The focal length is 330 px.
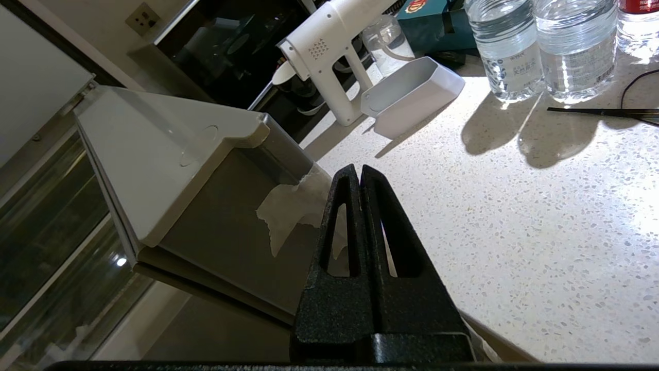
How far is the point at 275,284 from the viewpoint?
0.145 metres

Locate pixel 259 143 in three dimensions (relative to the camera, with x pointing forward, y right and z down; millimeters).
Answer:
(107, -23, -14)

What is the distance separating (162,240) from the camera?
0.106 meters

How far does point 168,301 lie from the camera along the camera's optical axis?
28.32 inches

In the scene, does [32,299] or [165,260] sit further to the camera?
[32,299]

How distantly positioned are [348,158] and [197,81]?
50.0cm

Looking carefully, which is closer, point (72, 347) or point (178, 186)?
point (178, 186)

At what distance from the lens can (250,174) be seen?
12.3 centimetres

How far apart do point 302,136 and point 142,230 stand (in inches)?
25.91

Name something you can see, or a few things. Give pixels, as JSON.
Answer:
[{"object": "speckled white countertop", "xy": [540, 232]}]

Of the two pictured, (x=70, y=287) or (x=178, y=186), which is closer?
(x=178, y=186)

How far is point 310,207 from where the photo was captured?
0.136m

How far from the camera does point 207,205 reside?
0.114m

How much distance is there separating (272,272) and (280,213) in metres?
0.028

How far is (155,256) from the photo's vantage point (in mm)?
110

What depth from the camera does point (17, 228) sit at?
0.606 m

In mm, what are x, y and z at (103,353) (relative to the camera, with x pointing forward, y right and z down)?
(718, -501, 366)
